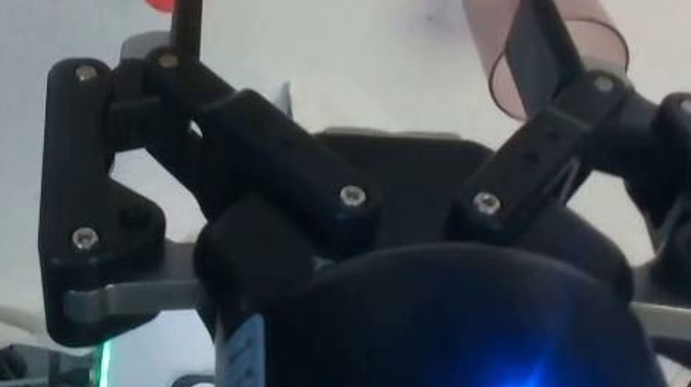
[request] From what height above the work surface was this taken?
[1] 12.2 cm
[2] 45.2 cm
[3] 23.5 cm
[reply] 2
